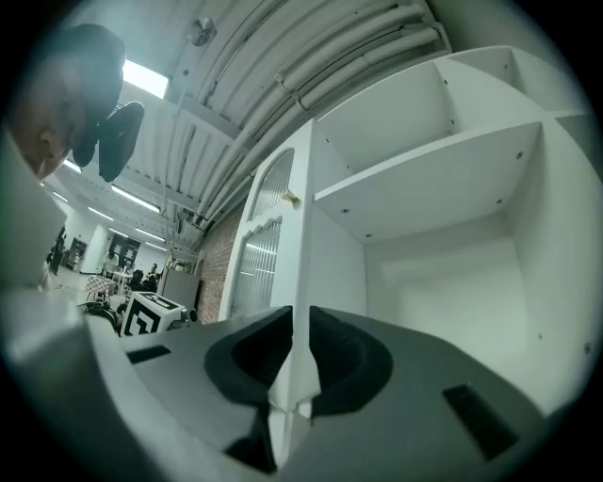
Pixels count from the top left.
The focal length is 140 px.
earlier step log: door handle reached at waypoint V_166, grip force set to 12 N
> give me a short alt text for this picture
a fisheye view of a gripper in front of a white cabinet with its door open, in a large room with pipes along the ceiling.
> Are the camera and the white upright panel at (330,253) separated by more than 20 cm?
yep
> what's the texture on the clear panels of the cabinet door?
vertical ribs
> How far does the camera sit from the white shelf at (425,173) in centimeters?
14.3
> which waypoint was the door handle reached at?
the door handle was reached at waypoint V_166.
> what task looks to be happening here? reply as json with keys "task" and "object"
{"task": "opening or closing a door", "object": "white cabinet"}
